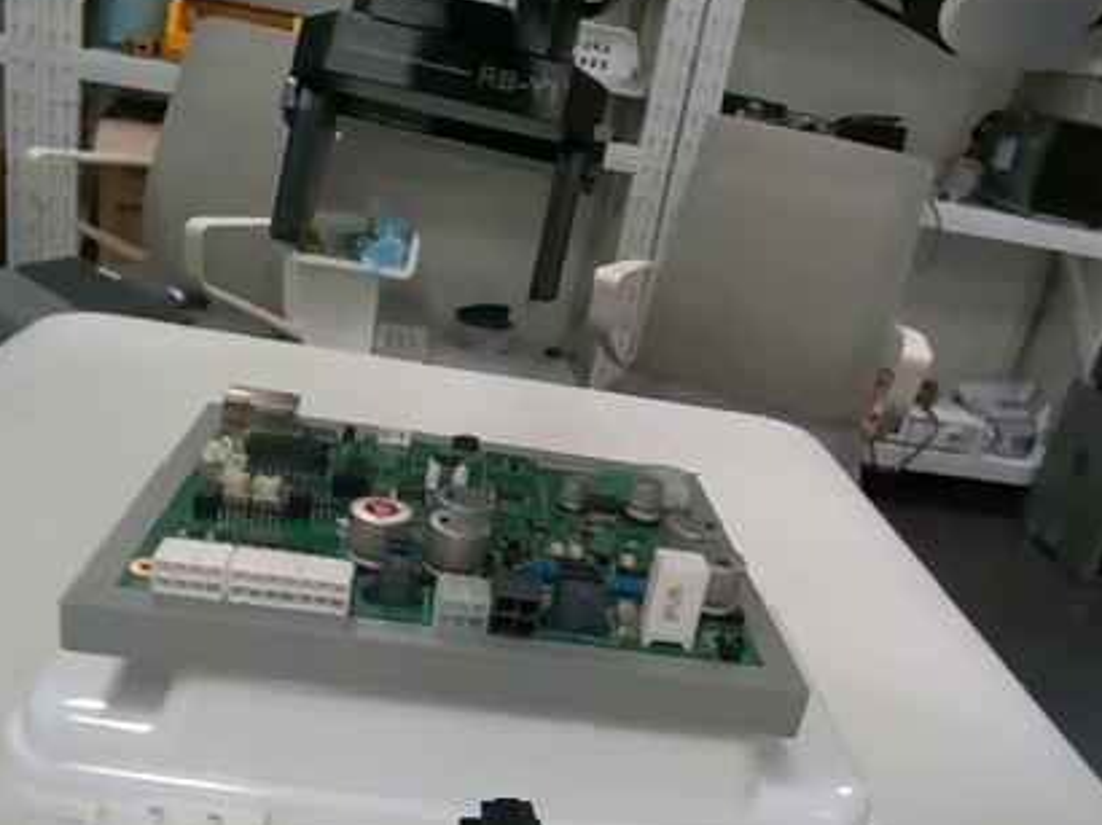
Is the measured width of the white connector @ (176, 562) below 0.04 meters? (Y/N)
Answer: Y
Does the white block @ (678, 587) measure over 0.033 meters across? (Y/N)
Answer: N
Horizontally in the photo, is the path from the white block @ (678, 587) to the white connector to the right or to the left?
Answer: Left
